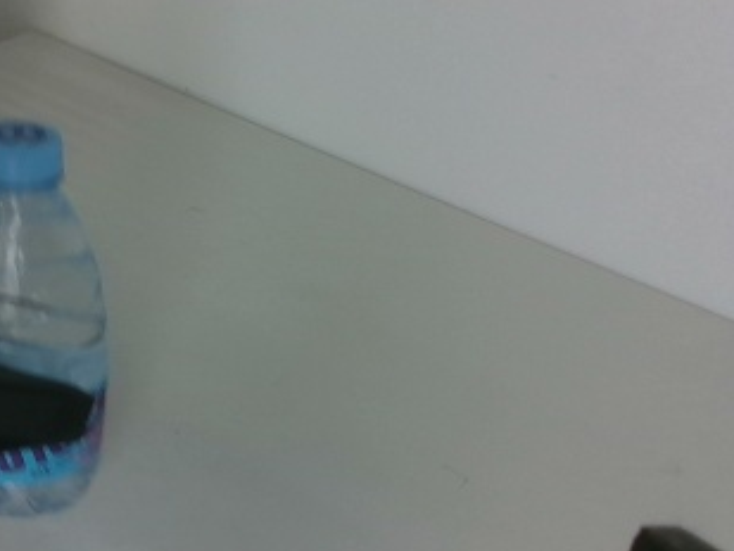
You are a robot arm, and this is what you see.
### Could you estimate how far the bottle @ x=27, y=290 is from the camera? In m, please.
0.404

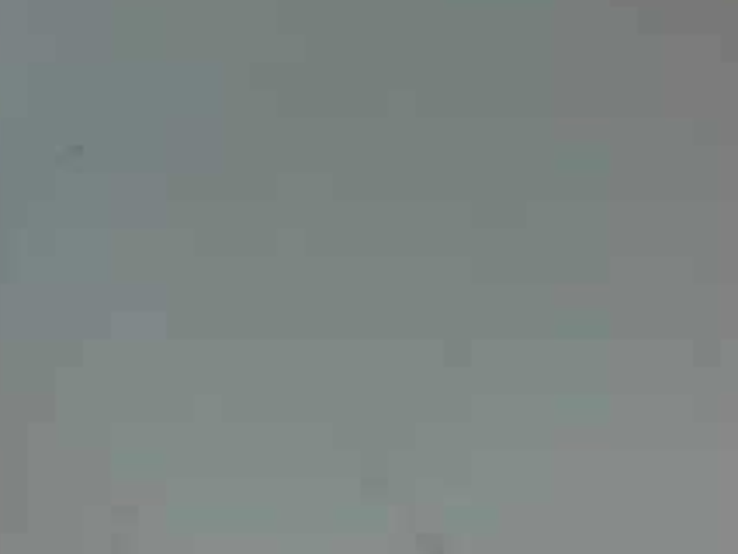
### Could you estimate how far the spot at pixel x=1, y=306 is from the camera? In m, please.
0.384

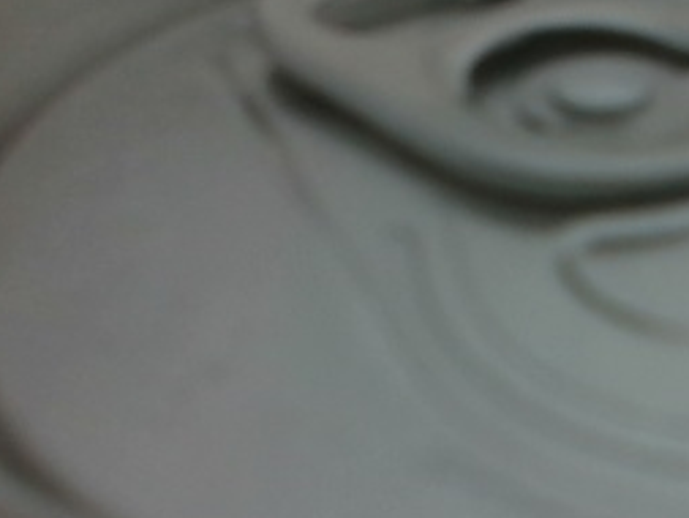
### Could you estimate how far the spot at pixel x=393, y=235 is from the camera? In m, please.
0.194

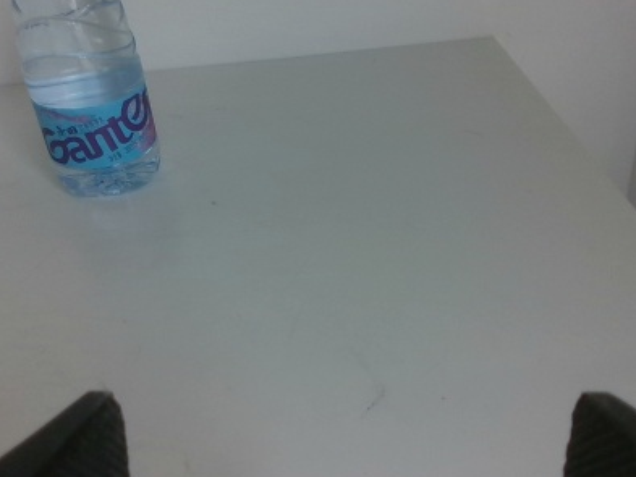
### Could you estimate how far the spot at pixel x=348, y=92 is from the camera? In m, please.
0.582

